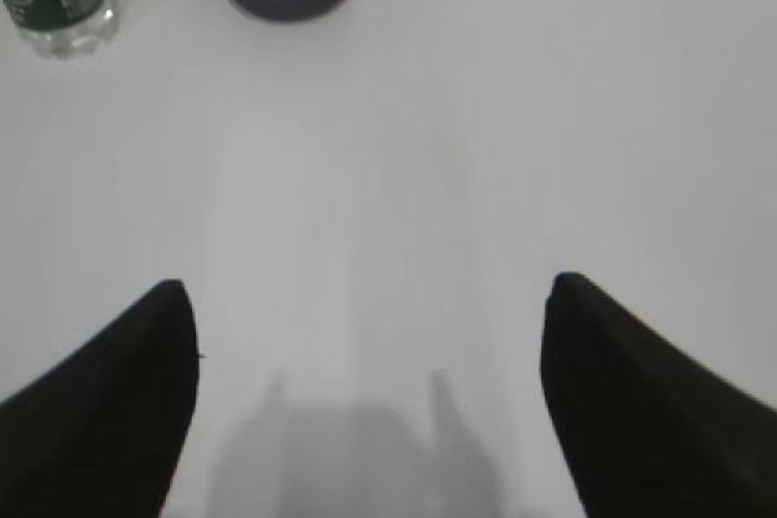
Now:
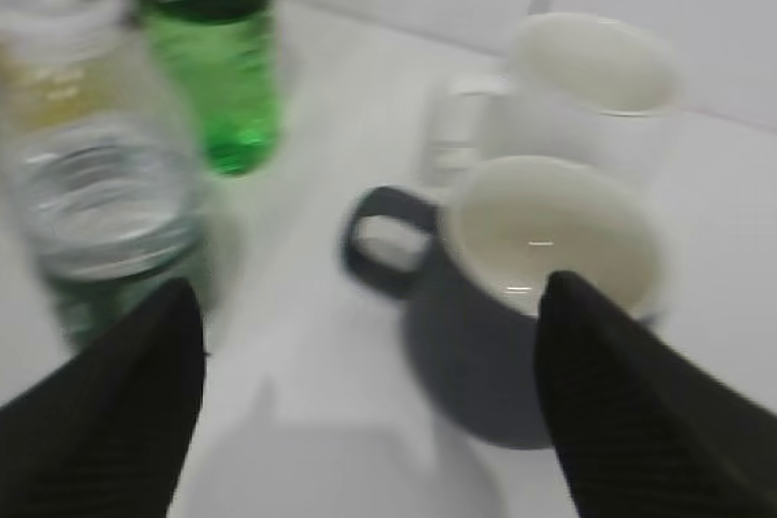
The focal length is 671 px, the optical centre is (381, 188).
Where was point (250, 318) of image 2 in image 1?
[132, 8]
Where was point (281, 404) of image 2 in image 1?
[166, 37]
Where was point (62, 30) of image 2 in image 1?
out of view
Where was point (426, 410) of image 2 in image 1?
[252, 17]
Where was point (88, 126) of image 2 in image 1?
out of view
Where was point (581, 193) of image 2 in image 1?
out of view
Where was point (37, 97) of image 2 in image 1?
out of view
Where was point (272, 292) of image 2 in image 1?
out of view
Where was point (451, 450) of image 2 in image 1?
[270, 28]
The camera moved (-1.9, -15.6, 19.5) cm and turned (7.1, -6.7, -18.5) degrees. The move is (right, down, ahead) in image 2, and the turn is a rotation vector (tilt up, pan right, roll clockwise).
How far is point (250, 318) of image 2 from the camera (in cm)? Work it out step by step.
Same point in image 1: (132, 8)
Lens distortion: small
With the camera's turn undone = (132, 8) rotated by (-7.1, 6.7, 18.5) degrees = (275, 45)
Disparity in y = 45 - 318 = -273 px
Pixels from centre = 45 - 188 = -143 px
Depth = (focal length * move down - pixels from centre * move ahead) / disparity = (671 * (-15.6) - (-143) * 19.5) / (-273) = (-10467.6 - (-2788.5)) / (-273) = -7679.1 / (-273) = 28.1 cm
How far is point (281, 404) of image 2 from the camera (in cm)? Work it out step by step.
Same point in image 1: (166, 37)
Lens distortion: small
With the camera's turn undone = (166, 37) rotated by (-7.1, 6.7, 18.5) degrees = (295, 79)
Disparity in y = 79 - 404 = -325 px
Pixels from centre = 79 - 188 = -109 px
Depth = (focal length * move down - pixels from centre * move ahead) / disparity = (671 * (-15.6) - (-109) * 19.5) / (-325) = (-10467.6 - (-2125.5)) / (-325) = -8342.1 / (-325) = 25.7 cm
